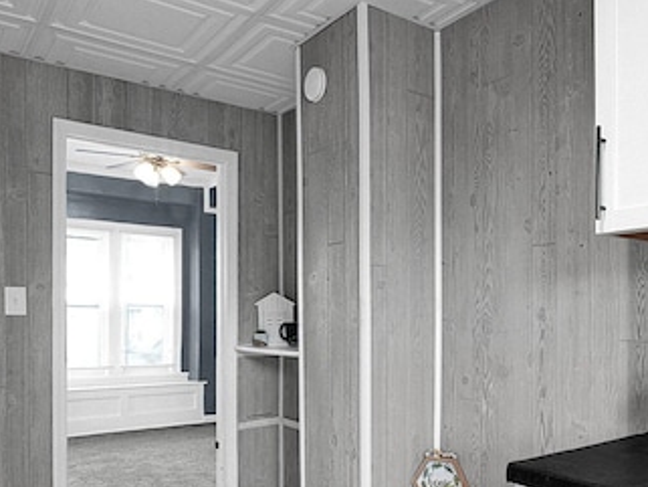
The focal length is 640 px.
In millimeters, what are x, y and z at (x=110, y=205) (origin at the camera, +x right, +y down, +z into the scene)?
(-2264, -377, 7519)

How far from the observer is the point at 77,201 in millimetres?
7338

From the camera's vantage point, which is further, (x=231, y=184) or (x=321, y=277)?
(x=231, y=184)

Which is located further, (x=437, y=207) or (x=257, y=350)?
(x=257, y=350)

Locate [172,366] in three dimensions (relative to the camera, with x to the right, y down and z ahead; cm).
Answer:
(-173, 146, 776)

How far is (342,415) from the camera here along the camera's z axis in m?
2.56

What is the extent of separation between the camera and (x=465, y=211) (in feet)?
8.29

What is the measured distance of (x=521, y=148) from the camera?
2.28 metres

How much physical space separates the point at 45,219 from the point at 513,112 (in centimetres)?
231

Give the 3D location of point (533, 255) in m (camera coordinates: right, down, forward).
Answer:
(0.75, 0.04, 2.20)

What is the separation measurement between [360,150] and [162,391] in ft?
18.8

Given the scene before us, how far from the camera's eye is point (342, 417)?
2563mm

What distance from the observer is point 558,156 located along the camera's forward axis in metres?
2.12

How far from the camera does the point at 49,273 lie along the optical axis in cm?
338

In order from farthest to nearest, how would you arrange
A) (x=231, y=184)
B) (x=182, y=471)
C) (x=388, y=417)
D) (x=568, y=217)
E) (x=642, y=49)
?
(x=182, y=471) > (x=231, y=184) > (x=388, y=417) > (x=568, y=217) > (x=642, y=49)

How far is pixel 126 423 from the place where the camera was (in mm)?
7257

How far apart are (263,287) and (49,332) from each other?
1169 millimetres

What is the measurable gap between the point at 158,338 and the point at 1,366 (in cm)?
459

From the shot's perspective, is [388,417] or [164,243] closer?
[388,417]

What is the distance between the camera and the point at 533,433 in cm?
213

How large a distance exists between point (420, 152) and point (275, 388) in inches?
76.4

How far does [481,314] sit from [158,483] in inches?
141

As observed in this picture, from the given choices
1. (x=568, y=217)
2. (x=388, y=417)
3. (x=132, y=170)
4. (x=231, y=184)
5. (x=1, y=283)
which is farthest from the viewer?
(x=132, y=170)
